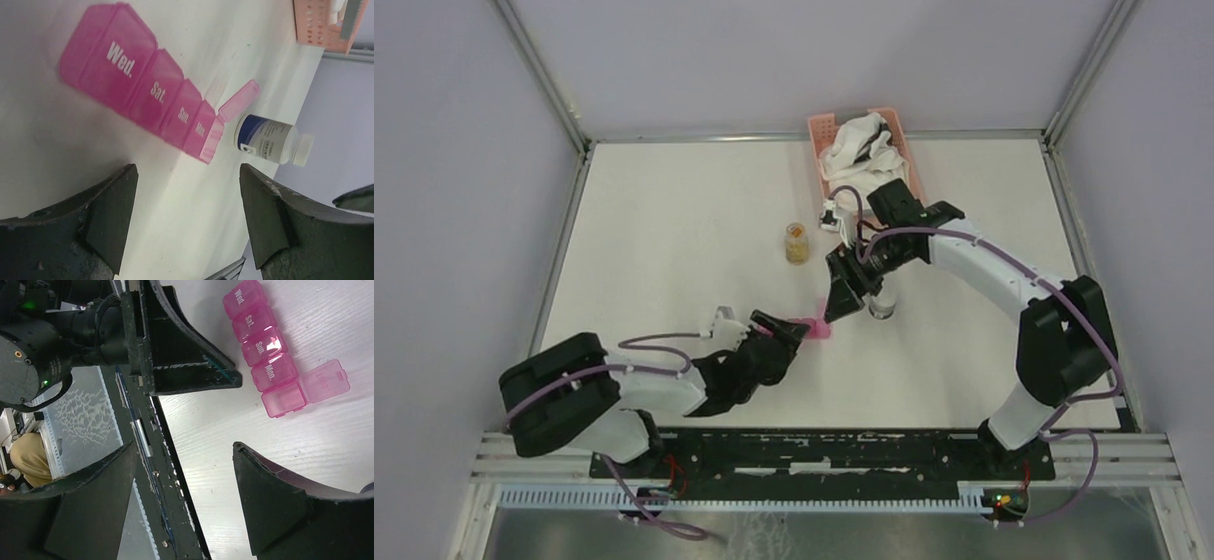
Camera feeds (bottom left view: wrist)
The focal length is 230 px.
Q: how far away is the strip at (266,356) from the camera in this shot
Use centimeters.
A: 22.4 centimeters
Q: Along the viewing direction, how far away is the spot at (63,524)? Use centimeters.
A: 6.2 centimeters
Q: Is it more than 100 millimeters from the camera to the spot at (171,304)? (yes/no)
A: yes
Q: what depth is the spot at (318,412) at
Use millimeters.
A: 221 millimeters
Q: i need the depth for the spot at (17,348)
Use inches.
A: 6.0 inches
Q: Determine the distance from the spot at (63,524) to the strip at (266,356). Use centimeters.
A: 21.7 centimeters
